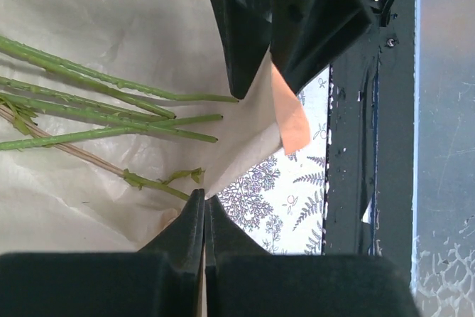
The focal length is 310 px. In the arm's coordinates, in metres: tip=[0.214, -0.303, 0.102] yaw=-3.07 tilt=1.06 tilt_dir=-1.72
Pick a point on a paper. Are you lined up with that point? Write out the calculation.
Paper: pixel (30, 200)
Going straight down, the gripper lands at: (164, 198)
Gap right in the picture ≈ -0.089 m
Gap up in the picture ≈ -0.003 m
Picture right, in the arm's axes = (cos(yaw), sin(yaw)) = (cos(-3.07), sin(-3.07)) = (-0.997, -0.072)
Picture up, in the arm's axes = (-sin(yaw), cos(yaw)) = (0.072, -0.997)
Move = gap right · picture right + gap up · picture up = -0.089 · (-0.997, -0.072) + (-0.003) · (0.072, -0.997) = (0.089, 0.009) m
Target = tip + move = (0.214, -0.303) + (0.089, 0.009) = (0.303, -0.294) m
Length of the move = √(0.089² + 0.009²) = 0.089 m
Lined up (within 0.02 m)? 0.089 ≥ 0.02, so no
